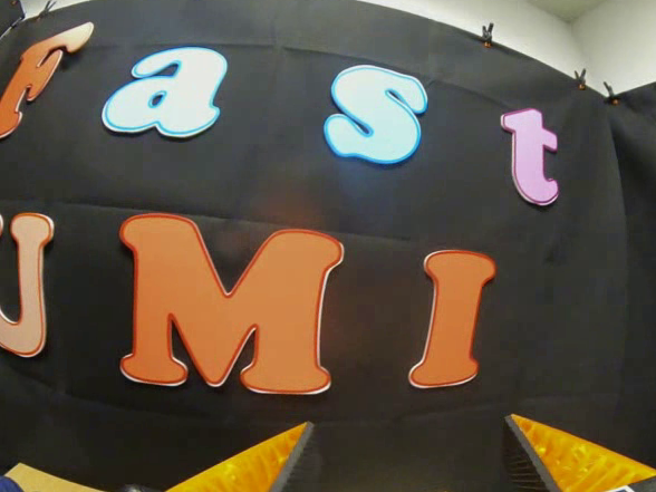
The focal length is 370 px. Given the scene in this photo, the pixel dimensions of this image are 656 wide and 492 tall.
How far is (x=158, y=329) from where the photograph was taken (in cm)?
51.4

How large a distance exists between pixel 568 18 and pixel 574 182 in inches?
64.04

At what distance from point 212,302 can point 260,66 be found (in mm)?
510

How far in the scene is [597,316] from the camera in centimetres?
72.6

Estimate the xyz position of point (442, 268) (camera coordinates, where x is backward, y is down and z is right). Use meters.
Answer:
(-0.633, 0.046, 0.209)

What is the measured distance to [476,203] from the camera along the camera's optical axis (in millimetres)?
684

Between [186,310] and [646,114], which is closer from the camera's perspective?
[186,310]

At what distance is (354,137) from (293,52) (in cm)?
26.5

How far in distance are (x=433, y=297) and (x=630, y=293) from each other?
688 millimetres

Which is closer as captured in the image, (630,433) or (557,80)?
(630,433)

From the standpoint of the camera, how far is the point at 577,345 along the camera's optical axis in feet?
2.285

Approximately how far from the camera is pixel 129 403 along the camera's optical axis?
501 mm

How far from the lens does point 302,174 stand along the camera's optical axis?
60.5cm

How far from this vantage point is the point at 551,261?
715 mm

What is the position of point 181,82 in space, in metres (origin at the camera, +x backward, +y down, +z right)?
(-0.585, -0.355, -0.297)

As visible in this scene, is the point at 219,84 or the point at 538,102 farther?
the point at 538,102

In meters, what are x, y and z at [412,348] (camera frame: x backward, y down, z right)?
(-0.610, 0.211, 0.148)

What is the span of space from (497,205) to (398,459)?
0.640 meters

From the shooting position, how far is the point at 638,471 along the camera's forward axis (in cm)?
5.5

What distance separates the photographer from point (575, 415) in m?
0.661

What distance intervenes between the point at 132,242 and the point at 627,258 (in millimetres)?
1235
